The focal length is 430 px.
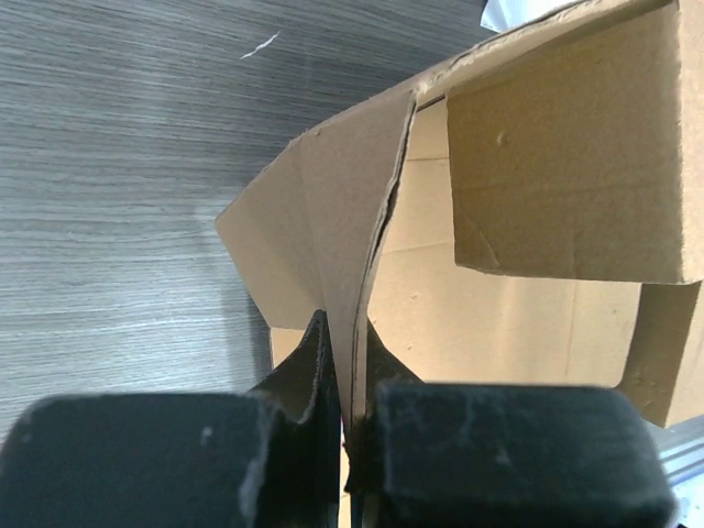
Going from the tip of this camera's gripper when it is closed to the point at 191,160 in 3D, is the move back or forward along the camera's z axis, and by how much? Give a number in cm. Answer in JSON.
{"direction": "forward", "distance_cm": 7.1}

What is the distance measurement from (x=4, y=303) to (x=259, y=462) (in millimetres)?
227

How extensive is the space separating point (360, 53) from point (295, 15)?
0.042m

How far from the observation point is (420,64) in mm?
266

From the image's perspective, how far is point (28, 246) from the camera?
0.646 feet

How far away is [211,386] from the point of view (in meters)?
0.253

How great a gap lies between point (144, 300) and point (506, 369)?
287mm

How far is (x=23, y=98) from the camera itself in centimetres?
18.4

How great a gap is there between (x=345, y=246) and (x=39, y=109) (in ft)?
0.566

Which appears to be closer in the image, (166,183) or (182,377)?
(166,183)

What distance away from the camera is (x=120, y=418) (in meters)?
0.032

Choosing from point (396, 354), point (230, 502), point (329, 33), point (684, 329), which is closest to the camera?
point (230, 502)

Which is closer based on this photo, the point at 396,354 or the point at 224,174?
the point at 224,174

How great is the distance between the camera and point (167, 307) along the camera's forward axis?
232mm

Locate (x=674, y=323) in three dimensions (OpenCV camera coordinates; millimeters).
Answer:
(294, 53, 390)

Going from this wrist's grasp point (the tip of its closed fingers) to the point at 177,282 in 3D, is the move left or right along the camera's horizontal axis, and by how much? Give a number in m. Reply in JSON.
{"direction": "left", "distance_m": 0.091}

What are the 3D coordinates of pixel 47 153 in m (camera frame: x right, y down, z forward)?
(-0.137, -0.051, 0.192)

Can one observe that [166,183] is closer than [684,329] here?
Yes

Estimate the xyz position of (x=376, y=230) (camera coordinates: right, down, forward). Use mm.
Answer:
(5, -8, 94)

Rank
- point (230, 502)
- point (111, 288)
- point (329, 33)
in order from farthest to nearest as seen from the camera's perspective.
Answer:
point (329, 33) → point (111, 288) → point (230, 502)

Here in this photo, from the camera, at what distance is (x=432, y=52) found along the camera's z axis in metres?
0.269

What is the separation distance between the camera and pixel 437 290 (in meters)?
0.313

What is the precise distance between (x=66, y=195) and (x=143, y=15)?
0.090 metres

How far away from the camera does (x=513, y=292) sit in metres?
0.353

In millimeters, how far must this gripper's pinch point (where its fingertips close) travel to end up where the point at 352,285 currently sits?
49

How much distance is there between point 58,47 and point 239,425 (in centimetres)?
22.2

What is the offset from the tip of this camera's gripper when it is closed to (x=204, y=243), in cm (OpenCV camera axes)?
(-7.7, -3.0, 8.3)
